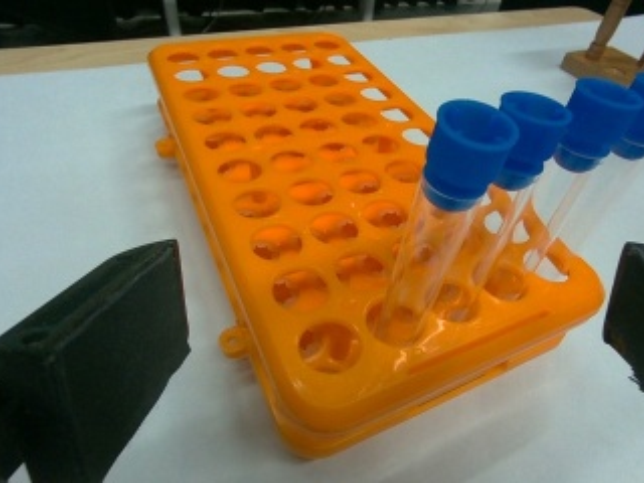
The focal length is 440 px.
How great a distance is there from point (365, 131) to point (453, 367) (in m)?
0.125

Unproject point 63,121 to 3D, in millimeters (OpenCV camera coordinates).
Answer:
(-163, -76, 289)

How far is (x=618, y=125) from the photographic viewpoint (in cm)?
9.8

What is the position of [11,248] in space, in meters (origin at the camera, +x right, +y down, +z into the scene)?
(-0.144, 0.003, 0.213)

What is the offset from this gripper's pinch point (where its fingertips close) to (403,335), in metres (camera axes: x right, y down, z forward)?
(0.007, 0.021, 0.020)

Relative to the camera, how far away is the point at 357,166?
0.635ft

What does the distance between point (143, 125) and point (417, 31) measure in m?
0.350

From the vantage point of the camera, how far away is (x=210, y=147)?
0.205 m

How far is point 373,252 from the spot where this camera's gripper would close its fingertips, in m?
0.046

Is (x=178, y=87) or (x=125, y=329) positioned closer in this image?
(x=125, y=329)

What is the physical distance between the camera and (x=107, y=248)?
216 millimetres

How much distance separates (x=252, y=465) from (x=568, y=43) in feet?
1.686

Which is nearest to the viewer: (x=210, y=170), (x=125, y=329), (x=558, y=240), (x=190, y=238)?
(x=125, y=329)

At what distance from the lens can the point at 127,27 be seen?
186.0 cm

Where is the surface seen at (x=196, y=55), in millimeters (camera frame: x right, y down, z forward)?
(-73, -109, 261)

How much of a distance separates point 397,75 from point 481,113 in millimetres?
311

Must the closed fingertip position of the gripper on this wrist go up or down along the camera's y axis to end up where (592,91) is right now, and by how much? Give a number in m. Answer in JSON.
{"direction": "up", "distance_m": 0.045}

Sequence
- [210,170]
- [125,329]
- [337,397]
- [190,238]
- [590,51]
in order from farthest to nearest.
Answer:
[590,51], [190,238], [210,170], [337,397], [125,329]

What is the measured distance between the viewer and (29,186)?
0.244 metres

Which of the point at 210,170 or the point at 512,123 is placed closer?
the point at 512,123

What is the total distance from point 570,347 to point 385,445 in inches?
3.90

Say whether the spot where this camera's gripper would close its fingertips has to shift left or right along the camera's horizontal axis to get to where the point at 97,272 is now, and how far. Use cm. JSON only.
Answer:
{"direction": "left", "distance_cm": 5.6}

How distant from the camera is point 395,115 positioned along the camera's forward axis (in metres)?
0.258

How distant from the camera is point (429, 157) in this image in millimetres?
88

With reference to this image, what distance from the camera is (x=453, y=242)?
102 millimetres

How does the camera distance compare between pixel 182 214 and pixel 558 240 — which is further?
pixel 182 214

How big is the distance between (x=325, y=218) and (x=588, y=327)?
0.451ft
